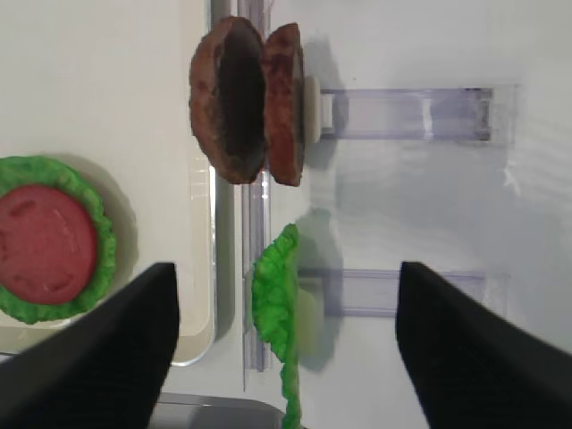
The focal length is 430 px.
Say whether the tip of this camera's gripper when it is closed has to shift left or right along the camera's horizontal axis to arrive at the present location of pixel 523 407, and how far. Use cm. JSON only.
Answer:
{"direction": "right", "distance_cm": 3.3}

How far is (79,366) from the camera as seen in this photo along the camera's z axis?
70 mm

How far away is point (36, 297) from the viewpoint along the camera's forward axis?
30.5 centimetres

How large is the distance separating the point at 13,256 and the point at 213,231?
0.449ft

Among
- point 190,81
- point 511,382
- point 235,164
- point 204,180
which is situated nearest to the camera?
point 511,382

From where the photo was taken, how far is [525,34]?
0.924 feet

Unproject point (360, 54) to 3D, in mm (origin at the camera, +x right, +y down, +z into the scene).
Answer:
(48, -98, 294)

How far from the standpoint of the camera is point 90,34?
0.312 m

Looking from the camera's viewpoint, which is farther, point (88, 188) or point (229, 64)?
point (88, 188)

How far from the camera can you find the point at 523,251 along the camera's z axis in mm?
300

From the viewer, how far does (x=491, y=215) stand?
0.980 ft

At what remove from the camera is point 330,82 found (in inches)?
11.76

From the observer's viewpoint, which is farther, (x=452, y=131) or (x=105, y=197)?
(x=105, y=197)

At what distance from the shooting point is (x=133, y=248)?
326 mm

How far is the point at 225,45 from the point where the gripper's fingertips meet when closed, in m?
0.147

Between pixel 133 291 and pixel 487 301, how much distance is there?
0.275 meters

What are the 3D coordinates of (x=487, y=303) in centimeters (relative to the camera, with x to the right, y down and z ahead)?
(13.9, 7.2, 30.7)

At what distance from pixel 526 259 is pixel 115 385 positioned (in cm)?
29.3

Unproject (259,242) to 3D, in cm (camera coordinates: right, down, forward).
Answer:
(-2.1, 3.1, 31.8)

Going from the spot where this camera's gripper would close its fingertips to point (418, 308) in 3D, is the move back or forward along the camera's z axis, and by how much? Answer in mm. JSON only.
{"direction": "back", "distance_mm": 18}

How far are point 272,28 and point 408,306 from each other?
24.1cm

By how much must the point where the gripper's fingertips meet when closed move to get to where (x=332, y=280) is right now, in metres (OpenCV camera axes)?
(0.032, 0.033, 0.194)

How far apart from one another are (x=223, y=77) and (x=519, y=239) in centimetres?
22.3

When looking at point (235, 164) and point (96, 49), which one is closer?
point (235, 164)

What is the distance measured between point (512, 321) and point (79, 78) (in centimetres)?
35.2

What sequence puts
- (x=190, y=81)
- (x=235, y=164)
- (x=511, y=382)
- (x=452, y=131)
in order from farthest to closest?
(x=452, y=131) > (x=235, y=164) > (x=190, y=81) > (x=511, y=382)

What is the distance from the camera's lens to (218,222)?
0.316 metres
